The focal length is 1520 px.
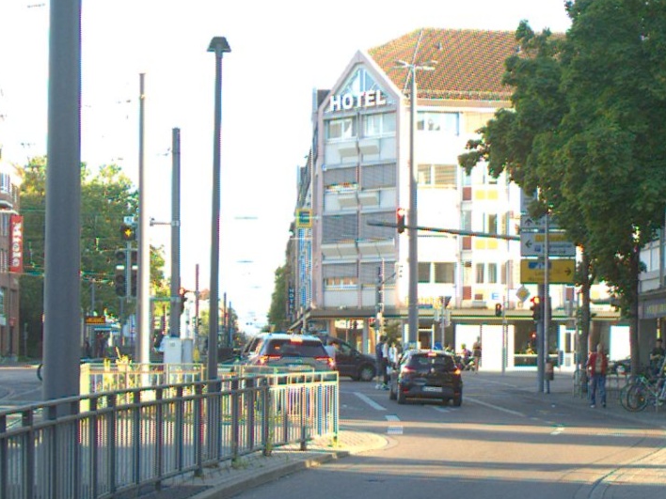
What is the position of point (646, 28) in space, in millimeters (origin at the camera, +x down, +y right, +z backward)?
(-4867, 7265, -35395)

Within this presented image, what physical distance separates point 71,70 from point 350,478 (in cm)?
581

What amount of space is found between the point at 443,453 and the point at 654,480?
4.29 m

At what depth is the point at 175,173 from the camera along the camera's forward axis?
124 ft

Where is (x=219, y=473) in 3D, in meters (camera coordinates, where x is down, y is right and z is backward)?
(2.31, -1.22, -16.32)

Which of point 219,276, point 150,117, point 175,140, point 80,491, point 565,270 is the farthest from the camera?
point 565,270

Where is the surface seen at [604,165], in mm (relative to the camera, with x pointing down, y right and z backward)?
(-1659, 5664, -31755)

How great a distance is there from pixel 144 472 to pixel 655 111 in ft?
76.2

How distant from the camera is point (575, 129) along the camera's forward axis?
38.4 metres

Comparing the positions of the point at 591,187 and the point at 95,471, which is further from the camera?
the point at 591,187

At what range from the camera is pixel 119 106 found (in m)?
30.3

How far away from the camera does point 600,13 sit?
32752mm

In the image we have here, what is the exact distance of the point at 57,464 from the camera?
1072cm

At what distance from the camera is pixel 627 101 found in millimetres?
34492

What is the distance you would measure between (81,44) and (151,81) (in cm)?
1641

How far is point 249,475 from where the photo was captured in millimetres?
16389

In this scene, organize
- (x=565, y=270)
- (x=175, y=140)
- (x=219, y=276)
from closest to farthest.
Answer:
(x=219, y=276) < (x=175, y=140) < (x=565, y=270)

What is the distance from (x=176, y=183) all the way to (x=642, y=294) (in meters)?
18.9

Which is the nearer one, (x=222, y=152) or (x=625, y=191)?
(x=222, y=152)

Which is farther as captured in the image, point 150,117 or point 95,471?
point 150,117

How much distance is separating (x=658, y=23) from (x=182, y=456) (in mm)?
23303

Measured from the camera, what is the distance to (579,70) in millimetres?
33294

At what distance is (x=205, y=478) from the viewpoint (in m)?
15.6
